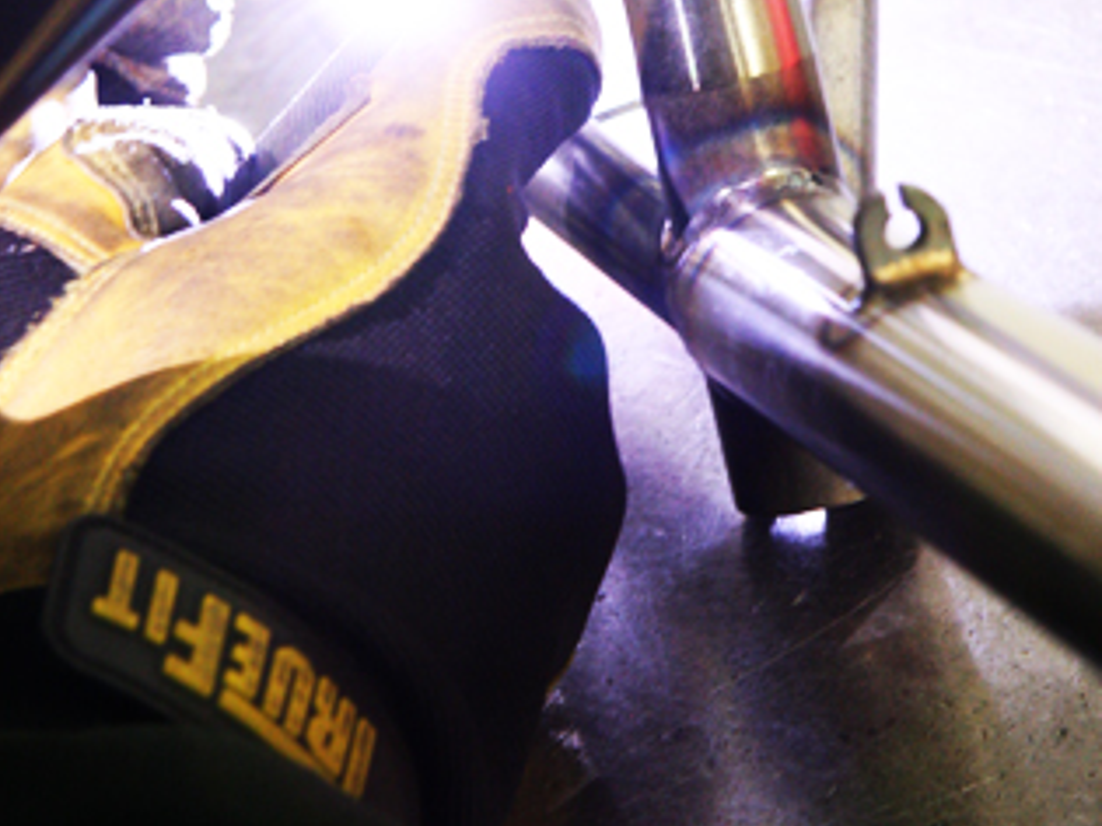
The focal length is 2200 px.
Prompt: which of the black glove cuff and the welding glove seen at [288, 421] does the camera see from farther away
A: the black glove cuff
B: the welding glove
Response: B

